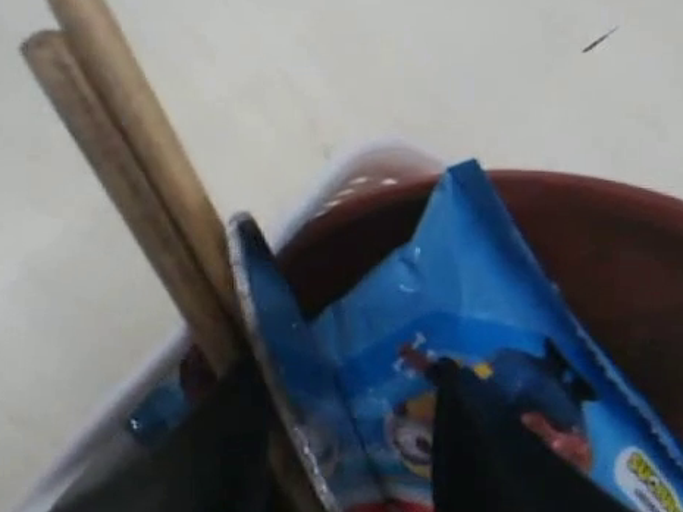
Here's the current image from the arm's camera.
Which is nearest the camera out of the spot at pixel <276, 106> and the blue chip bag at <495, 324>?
blue chip bag at <495, 324>
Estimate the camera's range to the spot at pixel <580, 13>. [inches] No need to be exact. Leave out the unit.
12
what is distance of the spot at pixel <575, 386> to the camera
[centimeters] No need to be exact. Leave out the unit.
12
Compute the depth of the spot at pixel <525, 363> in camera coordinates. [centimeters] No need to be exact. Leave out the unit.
12
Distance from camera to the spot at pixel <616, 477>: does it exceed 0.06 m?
yep
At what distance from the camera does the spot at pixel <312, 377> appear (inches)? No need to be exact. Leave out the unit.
5
